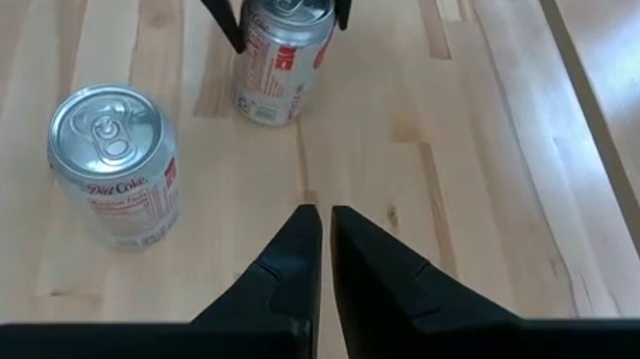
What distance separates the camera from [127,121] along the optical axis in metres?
0.224

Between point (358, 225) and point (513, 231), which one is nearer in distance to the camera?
point (358, 225)

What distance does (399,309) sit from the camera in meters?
0.062

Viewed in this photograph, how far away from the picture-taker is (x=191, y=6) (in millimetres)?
410

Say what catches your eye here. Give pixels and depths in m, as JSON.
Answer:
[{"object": "silver-and-red can", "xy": [282, 42], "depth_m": 0.284}]

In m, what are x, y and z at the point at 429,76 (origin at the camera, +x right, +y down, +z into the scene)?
(0.105, -0.100, 0.445)

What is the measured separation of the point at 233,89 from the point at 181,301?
176mm

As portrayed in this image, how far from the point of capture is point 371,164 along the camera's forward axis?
39.1 centimetres

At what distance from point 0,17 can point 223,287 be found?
294 mm

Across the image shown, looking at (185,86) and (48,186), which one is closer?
(48,186)

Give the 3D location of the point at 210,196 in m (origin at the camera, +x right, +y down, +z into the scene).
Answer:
(-0.083, 0.013, 0.345)

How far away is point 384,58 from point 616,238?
26.2cm

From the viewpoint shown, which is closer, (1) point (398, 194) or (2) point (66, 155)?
(2) point (66, 155)

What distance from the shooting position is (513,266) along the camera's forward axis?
0.386 m

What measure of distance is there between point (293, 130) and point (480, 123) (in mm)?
180

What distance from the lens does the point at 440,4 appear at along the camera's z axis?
1.611ft

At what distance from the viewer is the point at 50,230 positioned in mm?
306

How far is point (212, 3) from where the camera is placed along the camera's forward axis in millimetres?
271
